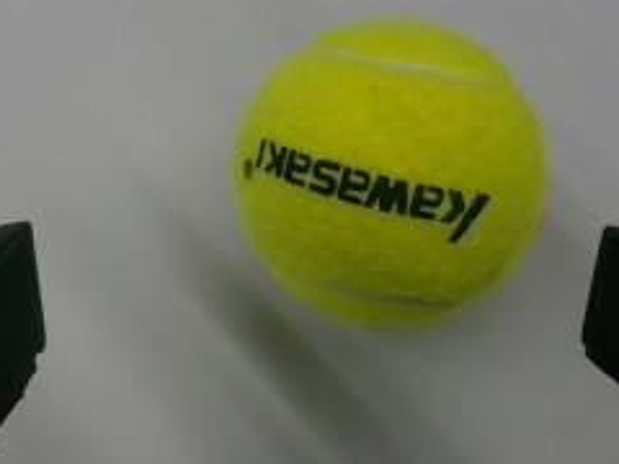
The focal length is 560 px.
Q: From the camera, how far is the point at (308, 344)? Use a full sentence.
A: From where the picture was taken, the point at (308, 344) is about 150 mm away.
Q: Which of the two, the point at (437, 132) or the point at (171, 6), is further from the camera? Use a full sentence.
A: Of the two, the point at (437, 132) and the point at (171, 6), the farther is the point at (171, 6).
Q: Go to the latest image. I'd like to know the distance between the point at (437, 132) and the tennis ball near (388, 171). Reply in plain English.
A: Straight-line distance, the point at (437, 132) to the tennis ball near (388, 171): 11 mm.
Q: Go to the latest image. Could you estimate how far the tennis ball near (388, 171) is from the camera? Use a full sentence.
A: In camera coordinates, the tennis ball near (388, 171) has a depth of 97 mm.
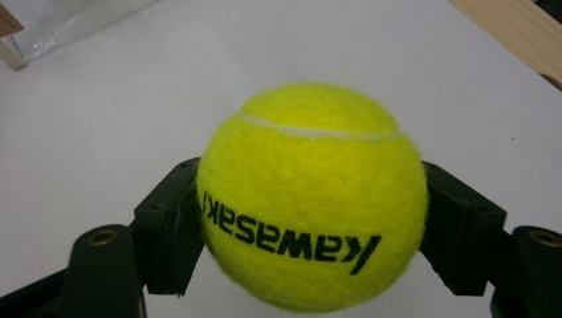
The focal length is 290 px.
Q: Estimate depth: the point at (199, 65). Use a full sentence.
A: Seen from the camera, the point at (199, 65) lies at a depth of 244 mm.
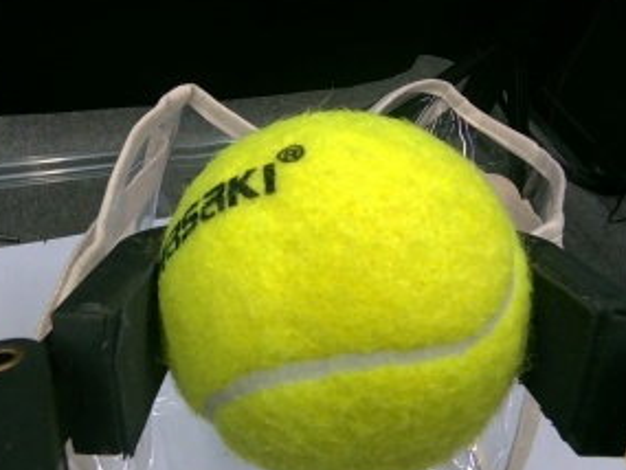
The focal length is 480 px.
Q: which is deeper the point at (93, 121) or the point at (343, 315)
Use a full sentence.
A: Between the point at (93, 121) and the point at (343, 315), the one lying at greater depth is the point at (93, 121).
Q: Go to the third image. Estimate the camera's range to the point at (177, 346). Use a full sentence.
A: The distance from the camera to the point at (177, 346) is 76 mm.
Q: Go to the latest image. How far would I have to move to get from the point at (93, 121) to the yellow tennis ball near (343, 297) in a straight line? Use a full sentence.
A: From the point at (93, 121) to the yellow tennis ball near (343, 297) it is 1418 mm.
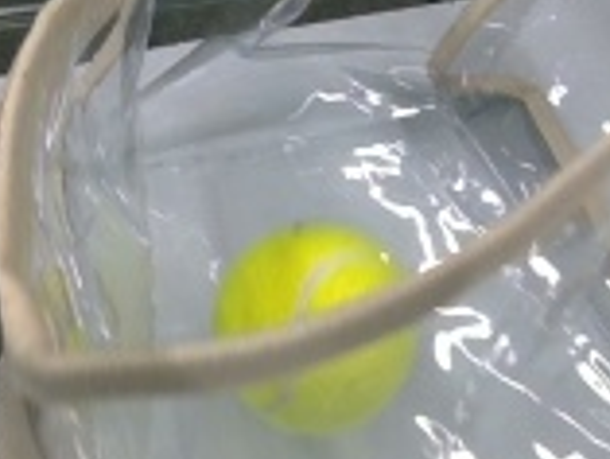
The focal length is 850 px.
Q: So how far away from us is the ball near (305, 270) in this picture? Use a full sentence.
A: The ball near (305, 270) sits 342 mm from the camera.
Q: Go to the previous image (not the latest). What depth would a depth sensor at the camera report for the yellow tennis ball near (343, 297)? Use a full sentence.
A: The z-distance from the camera to the yellow tennis ball near (343, 297) is 63 mm.
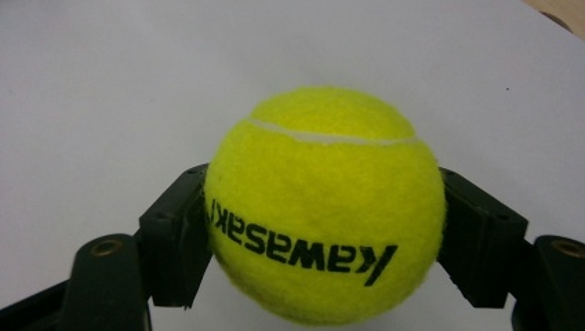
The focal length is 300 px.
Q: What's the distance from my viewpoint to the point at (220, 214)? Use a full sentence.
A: From where the picture was taken, the point at (220, 214) is about 73 mm away.
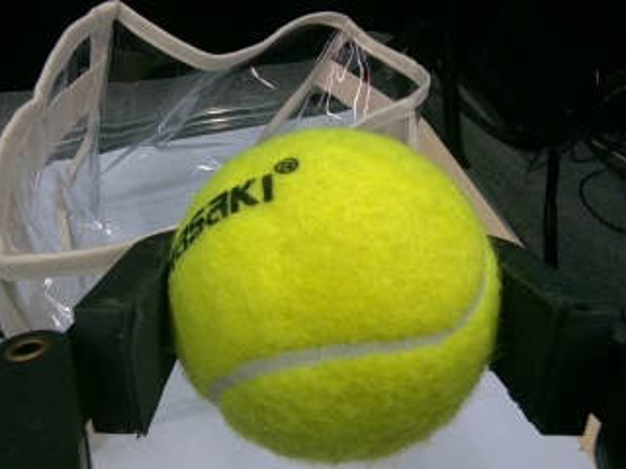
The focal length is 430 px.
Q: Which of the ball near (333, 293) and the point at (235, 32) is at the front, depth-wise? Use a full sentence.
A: From the camera's viewpoint, the closer of the ball near (333, 293) and the point at (235, 32) is the ball near (333, 293).
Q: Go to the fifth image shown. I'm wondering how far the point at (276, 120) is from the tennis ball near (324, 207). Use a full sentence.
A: Between the tennis ball near (324, 207) and the point at (276, 120), the distance is 24 mm.
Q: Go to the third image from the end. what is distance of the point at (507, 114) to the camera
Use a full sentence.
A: Along the camera's viewing axis, the point at (507, 114) is 420 mm out.
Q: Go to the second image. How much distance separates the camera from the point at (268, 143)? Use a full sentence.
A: The point at (268, 143) appears at a camera distance of 67 mm.
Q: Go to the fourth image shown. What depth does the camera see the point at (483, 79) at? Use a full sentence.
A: The camera sees the point at (483, 79) at a depth of 423 mm.
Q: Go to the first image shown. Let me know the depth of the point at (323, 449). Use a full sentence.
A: The camera is separated from the point at (323, 449) by 143 mm.
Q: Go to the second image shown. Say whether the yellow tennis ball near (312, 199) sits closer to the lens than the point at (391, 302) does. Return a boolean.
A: True
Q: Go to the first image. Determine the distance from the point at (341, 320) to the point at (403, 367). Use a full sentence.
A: The 3D distance between the point at (341, 320) and the point at (403, 367) comes to 20 mm.
